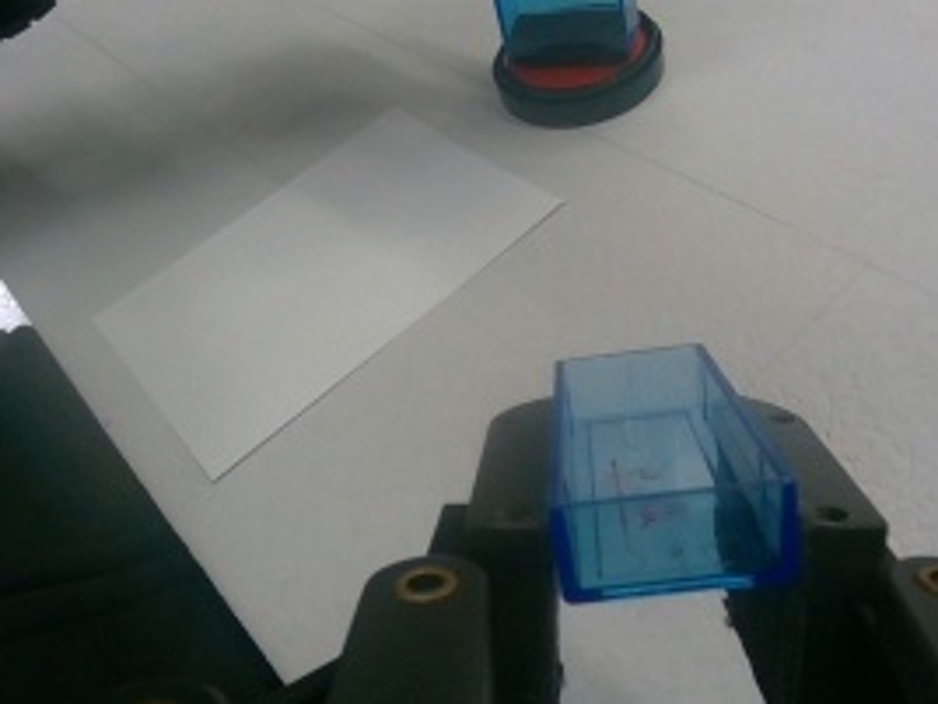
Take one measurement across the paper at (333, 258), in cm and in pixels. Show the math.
Physical size: about 14.5 cm
Edges: (154, 400), (467, 153)
Size in pixels = sqrt((467 - 154)^2 + (400 - 153)^2) = 399 px
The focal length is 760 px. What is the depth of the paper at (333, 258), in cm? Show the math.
Distance = focal length * physical size / size in pixels = 760 * 14.5 / 399 = 27.6 cm
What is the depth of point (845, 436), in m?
0.199
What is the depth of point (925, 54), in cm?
28.1
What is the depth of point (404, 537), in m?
0.207
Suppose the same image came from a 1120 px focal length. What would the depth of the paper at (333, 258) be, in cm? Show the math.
Distance = focal length * physical size / size in pixels = 1120 * 14.5 / 399 = 40.7 cm
